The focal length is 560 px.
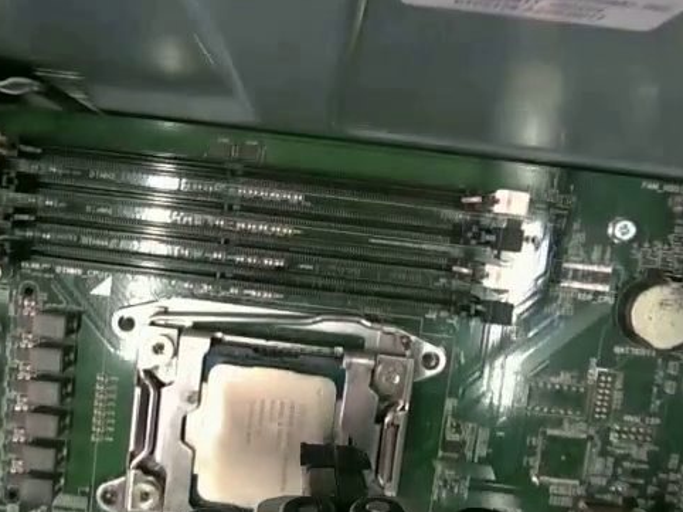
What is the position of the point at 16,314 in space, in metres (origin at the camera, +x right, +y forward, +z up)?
(-0.102, 0.168, -0.018)

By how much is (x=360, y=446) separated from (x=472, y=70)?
0.118 meters

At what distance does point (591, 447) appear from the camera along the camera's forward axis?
182mm

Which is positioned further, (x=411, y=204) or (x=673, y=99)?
(x=411, y=204)

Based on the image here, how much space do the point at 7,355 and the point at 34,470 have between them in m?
0.037

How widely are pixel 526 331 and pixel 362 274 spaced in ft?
0.178

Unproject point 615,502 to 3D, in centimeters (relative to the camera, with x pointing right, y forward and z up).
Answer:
(8.7, 18.3, -7.8)

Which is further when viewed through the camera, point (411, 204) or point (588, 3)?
point (411, 204)

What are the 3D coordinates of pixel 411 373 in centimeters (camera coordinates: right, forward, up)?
(2.1, 17.2, -3.6)

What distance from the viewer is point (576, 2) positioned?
6.4cm

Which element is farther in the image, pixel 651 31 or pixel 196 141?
pixel 196 141

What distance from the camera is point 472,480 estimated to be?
180 millimetres

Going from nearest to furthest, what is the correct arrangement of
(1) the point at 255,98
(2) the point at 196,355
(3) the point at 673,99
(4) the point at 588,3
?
(4) the point at 588,3, (3) the point at 673,99, (1) the point at 255,98, (2) the point at 196,355

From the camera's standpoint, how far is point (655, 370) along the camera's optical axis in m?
0.181

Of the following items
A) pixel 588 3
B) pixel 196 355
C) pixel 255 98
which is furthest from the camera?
pixel 196 355

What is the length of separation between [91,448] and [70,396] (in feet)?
0.060

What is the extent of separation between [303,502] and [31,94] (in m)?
0.133

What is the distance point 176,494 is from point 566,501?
0.123 metres

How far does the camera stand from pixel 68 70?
13.7cm

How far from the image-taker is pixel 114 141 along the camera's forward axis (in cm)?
16.6

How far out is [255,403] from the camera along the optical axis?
167 mm

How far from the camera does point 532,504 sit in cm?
18.2

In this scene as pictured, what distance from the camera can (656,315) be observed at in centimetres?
17.3
